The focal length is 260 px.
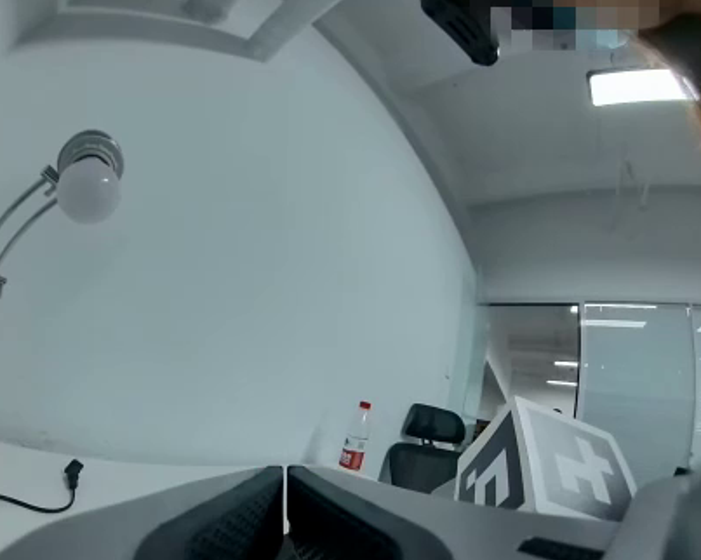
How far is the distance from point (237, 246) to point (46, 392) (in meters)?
0.486

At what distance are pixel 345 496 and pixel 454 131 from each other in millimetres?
2931

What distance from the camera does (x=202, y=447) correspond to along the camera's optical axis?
41.8 centimetres

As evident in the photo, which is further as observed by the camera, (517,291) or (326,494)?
(517,291)

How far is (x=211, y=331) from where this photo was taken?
19.18 inches

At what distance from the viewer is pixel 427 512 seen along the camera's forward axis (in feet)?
0.187

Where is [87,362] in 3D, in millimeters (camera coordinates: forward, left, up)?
(285, 435, -119)

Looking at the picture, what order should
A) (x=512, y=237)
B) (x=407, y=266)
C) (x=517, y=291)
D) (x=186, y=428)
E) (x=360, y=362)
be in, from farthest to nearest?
(x=512, y=237), (x=517, y=291), (x=407, y=266), (x=360, y=362), (x=186, y=428)

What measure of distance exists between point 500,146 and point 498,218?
771 millimetres

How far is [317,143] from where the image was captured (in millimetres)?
861

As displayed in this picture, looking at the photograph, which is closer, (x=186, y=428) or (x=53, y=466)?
(x=53, y=466)

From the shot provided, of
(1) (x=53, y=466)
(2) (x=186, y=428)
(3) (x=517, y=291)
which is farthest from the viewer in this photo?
(3) (x=517, y=291)

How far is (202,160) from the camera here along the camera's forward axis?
526mm

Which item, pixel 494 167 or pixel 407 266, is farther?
pixel 494 167

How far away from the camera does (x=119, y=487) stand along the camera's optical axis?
20.2 cm

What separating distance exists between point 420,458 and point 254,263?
3.762 ft

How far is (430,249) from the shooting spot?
1568mm

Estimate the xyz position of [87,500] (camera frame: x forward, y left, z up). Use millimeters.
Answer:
(144, 316, -264)

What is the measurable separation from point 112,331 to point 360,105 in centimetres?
129.6

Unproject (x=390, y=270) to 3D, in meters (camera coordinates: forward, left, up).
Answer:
(1.141, -0.168, 0.041)

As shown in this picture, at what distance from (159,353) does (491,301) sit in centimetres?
279.4

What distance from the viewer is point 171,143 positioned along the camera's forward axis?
47.0cm

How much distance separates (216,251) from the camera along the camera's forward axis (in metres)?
0.526
